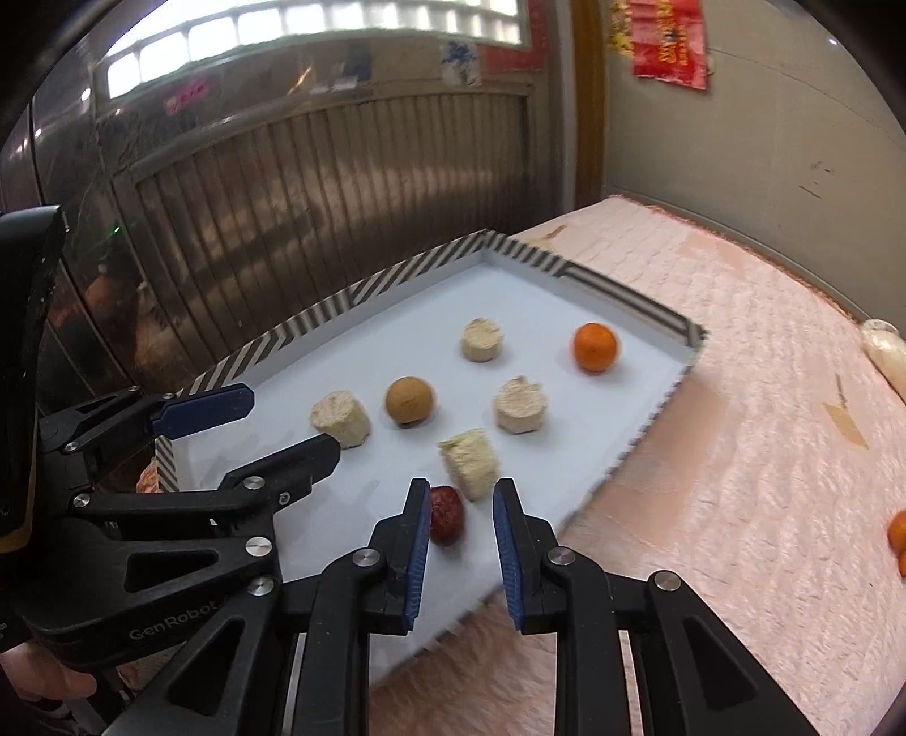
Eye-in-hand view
If this photo were flipped vertically, which side would the orange mandarin near (593, 347) be on, left or right? Answer in JSON. Answer: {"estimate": "right"}
Were the photo reflected across its vertical midline, where would the orange mandarin near (593, 347) end up, right or left? Answer in JSON. Answer: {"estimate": "left"}
